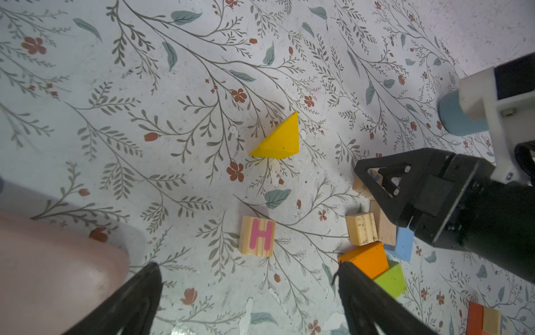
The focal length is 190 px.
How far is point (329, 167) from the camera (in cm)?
22.6
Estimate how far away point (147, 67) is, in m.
0.170
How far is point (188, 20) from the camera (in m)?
0.192
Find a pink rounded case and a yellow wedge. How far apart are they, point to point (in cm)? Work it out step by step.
Pink rounded case: at (58, 261), depth ≈ 10.6 cm
Yellow wedge: at (278, 139), depth ≈ 17.2 cm
Gap across the image ≈ 15.2 cm
Depth gap = 17.2 − 10.6 = 6.6 cm
Total distance = √(gap across the image² + depth gap²) = √(15.2² + 6.6²) = 16.6 cm
